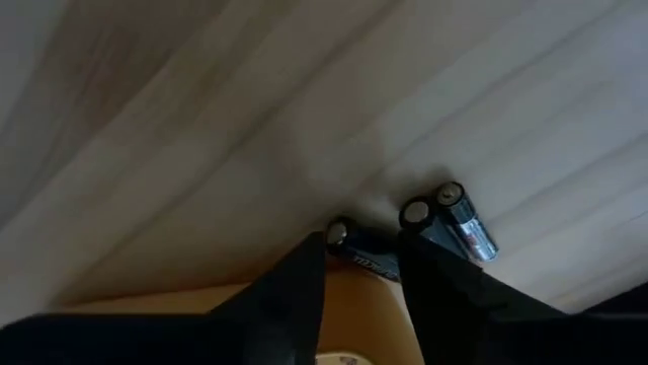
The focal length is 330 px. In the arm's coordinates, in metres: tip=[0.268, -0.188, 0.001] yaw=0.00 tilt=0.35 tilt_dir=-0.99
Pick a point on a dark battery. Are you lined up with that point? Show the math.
Dark battery: at (362, 244)
Where the gripper would land: (357, 237)
Offset right in the picture ≈ 0.002 m
Offset up in the picture ≈ -0.003 m
Picture right, in the arm's axes = (cos(yaw), sin(yaw)) = (cos(0.00), sin(0.00)) = (1.000, 0.000)
Picture up, in the arm's axes = (-sin(yaw), cos(yaw)) = (0.000, 1.000)
Move = offset right × picture right + offset up × picture up = 0.002 × (1.000, 0.000) + (-0.003) × (0.000, 1.000) = (0.002, -0.003) m
Goal = tip + move = (0.268, -0.188) + (0.002, -0.003) = (0.270, -0.191) m
Distance to move = √(0.002² + (-0.003)²) = 0.004 m
Lined up (within 0.02 m)? 0.004 < 0.02, so yes
